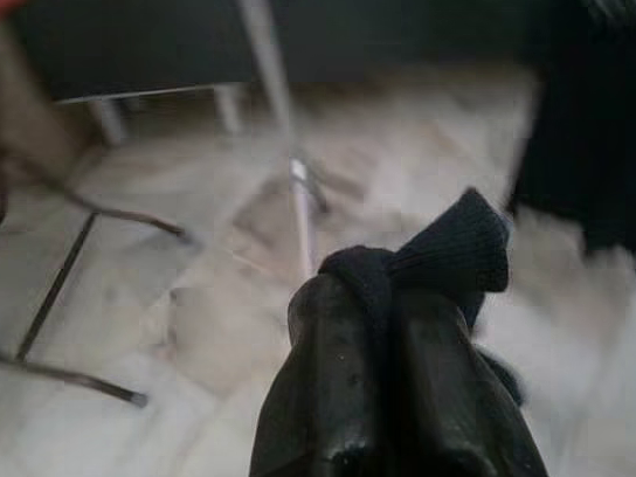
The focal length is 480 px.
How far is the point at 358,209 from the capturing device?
127.2cm

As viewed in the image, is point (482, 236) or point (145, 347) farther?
point (145, 347)

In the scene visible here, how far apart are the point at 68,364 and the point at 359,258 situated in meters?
1.086

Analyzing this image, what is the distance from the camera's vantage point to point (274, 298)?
107.6 centimetres

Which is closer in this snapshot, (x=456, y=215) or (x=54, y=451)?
(x=456, y=215)

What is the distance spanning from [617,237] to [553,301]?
0.201 meters

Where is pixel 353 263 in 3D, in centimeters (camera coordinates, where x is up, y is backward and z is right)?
(-0.5, -8.5, 0.6)

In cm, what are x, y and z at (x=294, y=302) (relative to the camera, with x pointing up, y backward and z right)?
(-1.2, -8.8, -0.4)

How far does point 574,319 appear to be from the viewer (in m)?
0.952

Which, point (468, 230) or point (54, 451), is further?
point (54, 451)

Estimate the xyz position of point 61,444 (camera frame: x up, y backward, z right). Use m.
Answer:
(-0.383, -0.882, -0.475)

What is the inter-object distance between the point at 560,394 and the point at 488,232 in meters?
0.913

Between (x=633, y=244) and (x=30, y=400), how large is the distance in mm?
1190

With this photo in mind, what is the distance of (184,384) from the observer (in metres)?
0.943

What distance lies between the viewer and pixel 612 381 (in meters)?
0.860

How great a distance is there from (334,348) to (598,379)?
0.983m

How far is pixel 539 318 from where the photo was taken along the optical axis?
0.963 meters

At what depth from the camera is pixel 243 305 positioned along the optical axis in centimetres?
107.0

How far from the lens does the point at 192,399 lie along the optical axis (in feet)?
3.014

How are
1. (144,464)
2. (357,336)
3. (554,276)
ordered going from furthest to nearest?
(554,276)
(144,464)
(357,336)

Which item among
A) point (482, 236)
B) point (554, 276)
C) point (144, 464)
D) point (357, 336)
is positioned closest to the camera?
point (357, 336)

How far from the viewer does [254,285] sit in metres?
1.109

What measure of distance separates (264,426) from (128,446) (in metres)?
0.939
